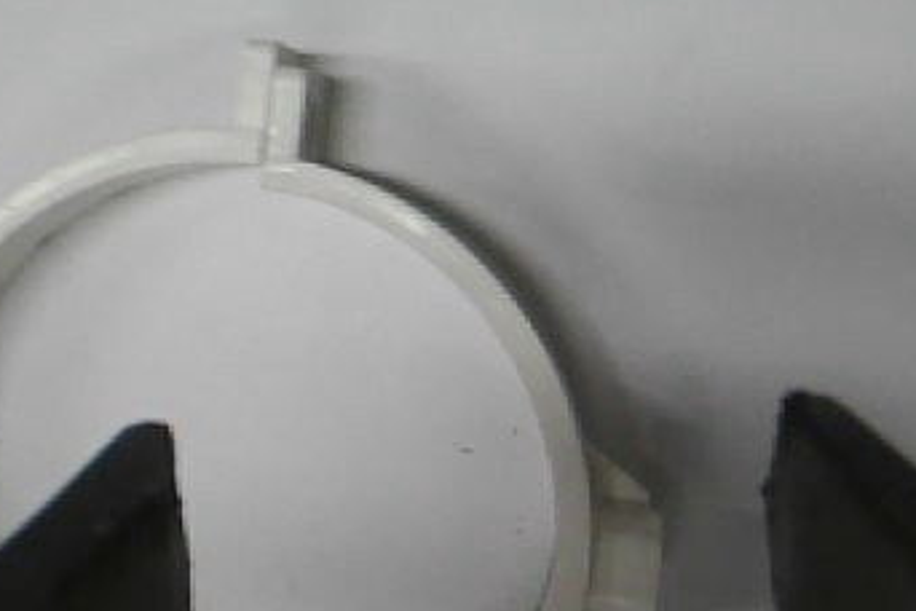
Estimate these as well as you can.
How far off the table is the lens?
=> 23.9 centimetres
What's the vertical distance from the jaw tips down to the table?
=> 12.2 centimetres
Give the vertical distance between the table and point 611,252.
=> 0.0 centimetres
